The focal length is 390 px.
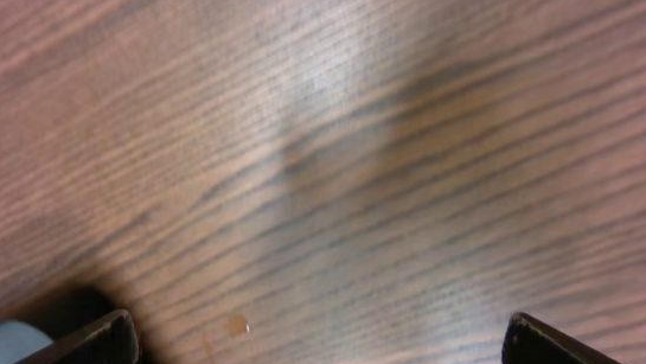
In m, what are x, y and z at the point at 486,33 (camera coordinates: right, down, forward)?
(0.065, -0.059, 0.154)

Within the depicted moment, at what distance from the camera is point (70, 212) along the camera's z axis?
0.657 feet

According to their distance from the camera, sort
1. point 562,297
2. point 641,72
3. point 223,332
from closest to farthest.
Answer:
point 641,72 → point 562,297 → point 223,332

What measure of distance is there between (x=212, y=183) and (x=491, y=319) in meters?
0.15

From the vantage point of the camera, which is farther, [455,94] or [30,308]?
[30,308]

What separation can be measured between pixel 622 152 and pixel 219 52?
0.571ft

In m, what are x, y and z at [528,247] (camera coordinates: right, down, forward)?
(0.092, 0.029, 0.172)

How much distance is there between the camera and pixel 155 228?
0.642 feet

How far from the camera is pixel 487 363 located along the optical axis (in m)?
0.19

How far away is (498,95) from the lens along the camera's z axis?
6.25 inches

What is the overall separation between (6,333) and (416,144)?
0.26m

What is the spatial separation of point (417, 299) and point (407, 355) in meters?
0.03

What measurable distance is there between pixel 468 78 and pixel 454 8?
28 millimetres

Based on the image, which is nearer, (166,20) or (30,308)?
(166,20)

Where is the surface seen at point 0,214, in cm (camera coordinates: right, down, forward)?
(-17.7, 1.8, 20.7)

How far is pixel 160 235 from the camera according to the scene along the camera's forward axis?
196 millimetres

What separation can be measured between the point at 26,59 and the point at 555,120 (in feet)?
0.79

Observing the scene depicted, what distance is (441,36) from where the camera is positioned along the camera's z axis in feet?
0.51

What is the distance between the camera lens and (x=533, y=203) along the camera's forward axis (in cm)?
16.7

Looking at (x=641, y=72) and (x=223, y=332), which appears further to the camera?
(x=223, y=332)

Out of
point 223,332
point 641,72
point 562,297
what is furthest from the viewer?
point 223,332

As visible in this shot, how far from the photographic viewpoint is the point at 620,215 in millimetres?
164

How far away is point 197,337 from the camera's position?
0.21 metres
